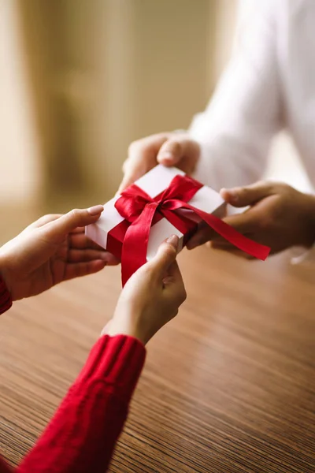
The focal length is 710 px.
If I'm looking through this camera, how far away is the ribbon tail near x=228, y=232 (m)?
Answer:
The estimated depth of the ribbon tail near x=228, y=232 from the camera is 0.769 m.
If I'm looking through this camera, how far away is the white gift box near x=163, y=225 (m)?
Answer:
The estimated depth of the white gift box near x=163, y=225 from the camera is 0.759 m.
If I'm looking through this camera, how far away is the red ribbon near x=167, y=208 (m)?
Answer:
The estimated depth of the red ribbon near x=167, y=208 from the camera is 0.769 m.
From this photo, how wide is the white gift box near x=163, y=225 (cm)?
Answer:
The real width of the white gift box near x=163, y=225 is roughly 9.1 cm.
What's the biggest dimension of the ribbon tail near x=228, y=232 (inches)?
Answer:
A ruler laid along the ribbon tail near x=228, y=232 would read about 4.6 in.
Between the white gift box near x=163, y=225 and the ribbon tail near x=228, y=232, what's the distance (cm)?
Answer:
The actual distance between the white gift box near x=163, y=225 and the ribbon tail near x=228, y=232 is close to 7.2 cm.
